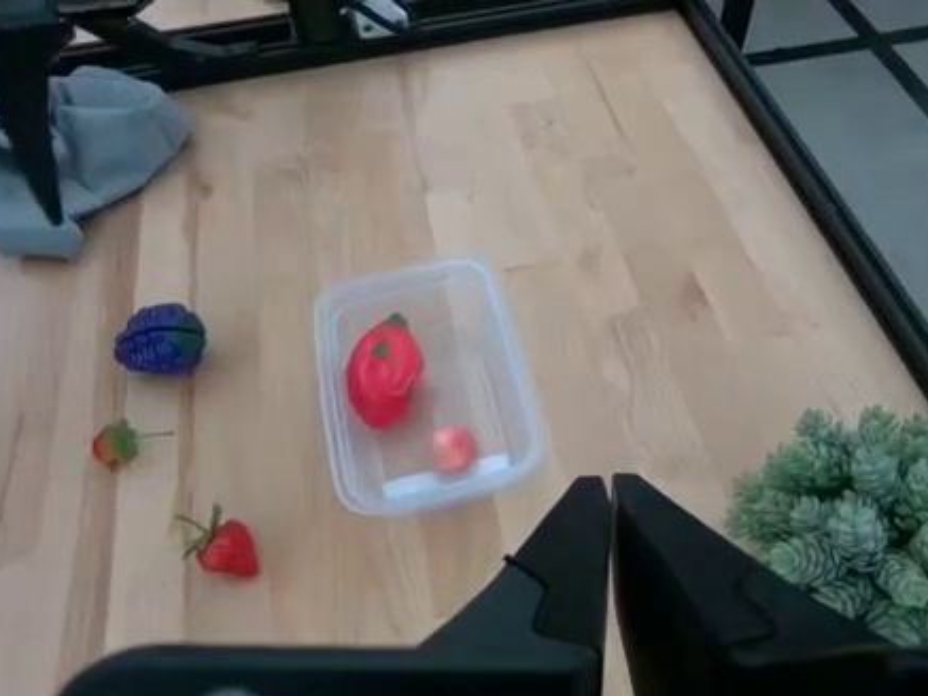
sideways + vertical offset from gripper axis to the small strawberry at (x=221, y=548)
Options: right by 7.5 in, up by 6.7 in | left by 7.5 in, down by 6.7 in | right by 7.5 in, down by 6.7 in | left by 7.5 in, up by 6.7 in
left by 7.5 in, down by 6.7 in
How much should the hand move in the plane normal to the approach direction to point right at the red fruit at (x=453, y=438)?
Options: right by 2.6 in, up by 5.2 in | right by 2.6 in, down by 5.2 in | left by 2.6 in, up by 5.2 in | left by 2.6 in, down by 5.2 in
left by 2.6 in, down by 5.2 in
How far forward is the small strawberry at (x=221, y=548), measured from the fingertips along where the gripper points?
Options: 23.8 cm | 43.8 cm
23.8 cm
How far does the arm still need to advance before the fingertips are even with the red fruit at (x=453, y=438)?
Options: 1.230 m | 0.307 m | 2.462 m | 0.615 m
0.307 m
